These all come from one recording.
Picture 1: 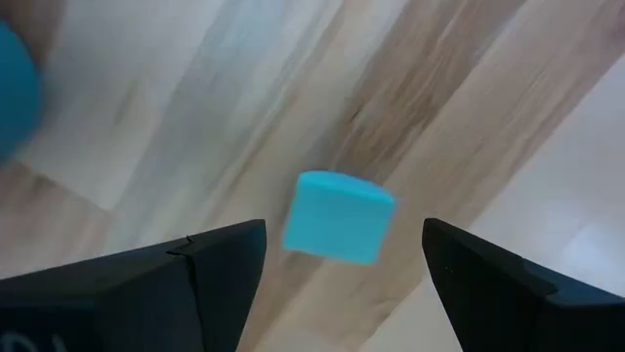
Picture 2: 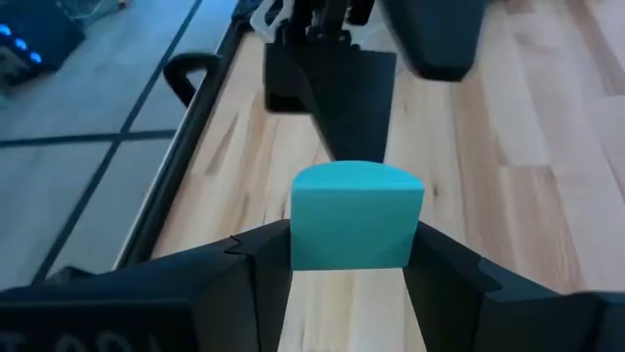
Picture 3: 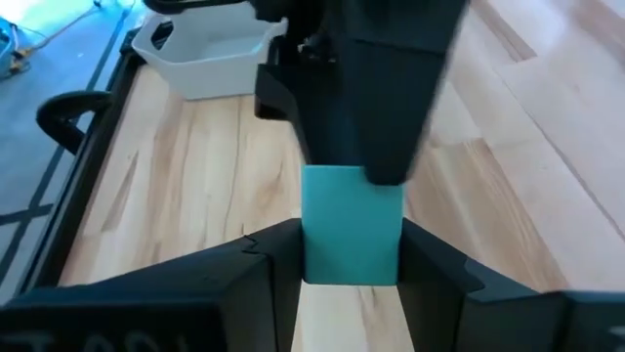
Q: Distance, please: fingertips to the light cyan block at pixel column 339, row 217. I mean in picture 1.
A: 0.008 meters
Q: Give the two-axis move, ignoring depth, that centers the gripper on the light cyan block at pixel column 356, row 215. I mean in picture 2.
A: right: 0.002 meters; up: 0.015 meters
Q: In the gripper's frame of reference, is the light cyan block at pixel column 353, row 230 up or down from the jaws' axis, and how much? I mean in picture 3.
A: up: 0.009 meters
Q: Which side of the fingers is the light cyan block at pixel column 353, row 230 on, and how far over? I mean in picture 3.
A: right: 0.001 meters
